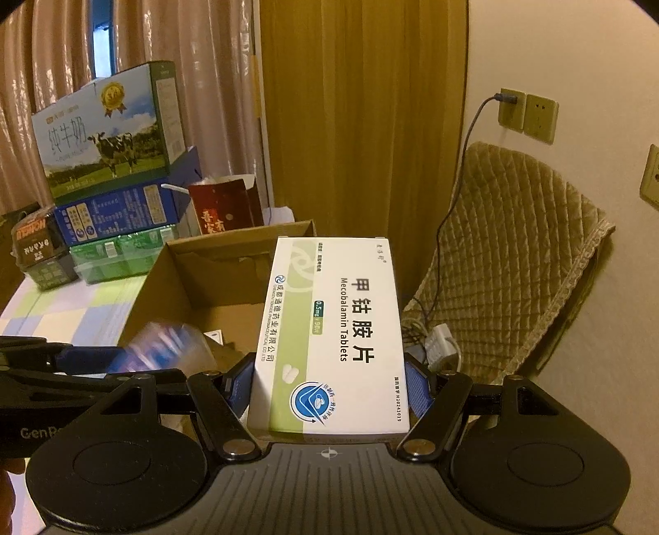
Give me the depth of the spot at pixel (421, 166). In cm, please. I'd estimate 74.6 cm.
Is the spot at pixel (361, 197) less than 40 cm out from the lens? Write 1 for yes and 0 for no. 0
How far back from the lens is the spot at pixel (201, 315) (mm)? About 450 mm from the camera.
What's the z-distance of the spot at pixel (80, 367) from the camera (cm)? Roughly 14.5 cm.
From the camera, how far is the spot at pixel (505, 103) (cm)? Roughly 50.8 cm from the viewpoint.
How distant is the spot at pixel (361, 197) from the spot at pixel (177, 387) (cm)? 74.2 cm or so.
